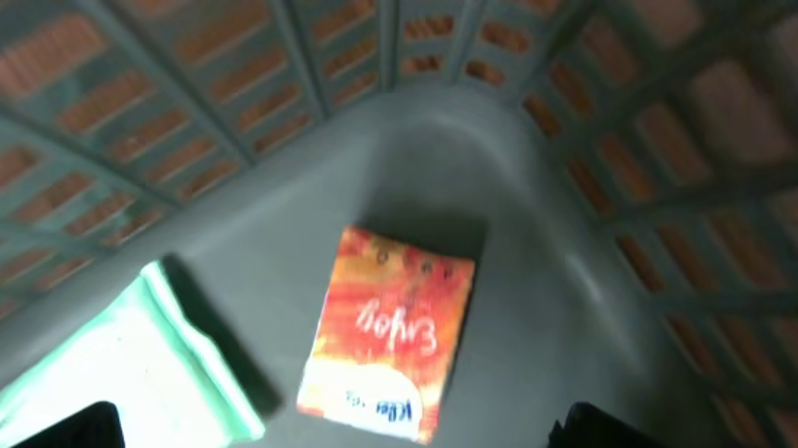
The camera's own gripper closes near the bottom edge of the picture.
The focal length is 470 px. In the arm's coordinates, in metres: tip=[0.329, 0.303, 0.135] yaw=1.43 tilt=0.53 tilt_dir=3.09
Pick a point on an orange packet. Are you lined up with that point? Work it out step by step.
Orange packet: pixel (379, 364)
Going straight down, the gripper lands at: (344, 367)
Error right in the picture ≈ 0.013 m
Error up in the picture ≈ 0.001 m
Picture right, in the arm's axes = (cos(yaw), sin(yaw)) = (cos(1.43), sin(1.43)) = (0.140, 0.990)
Picture up, in the arm's axes = (-sin(yaw), cos(yaw)) = (-0.990, 0.140)
Move = error right · picture right + error up · picture up = 0.013 · (0.140, 0.990) + 0.001 · (-0.990, 0.140) = (0.001, 0.013) m
Goal = tip + move = (0.329, 0.303) + (0.001, 0.013) = (0.330, 0.316) m
Distance to move = √(0.001² + 0.013²) = 0.013 m
Lined up (within 0.02 m)? 0.013 < 0.02, so yes
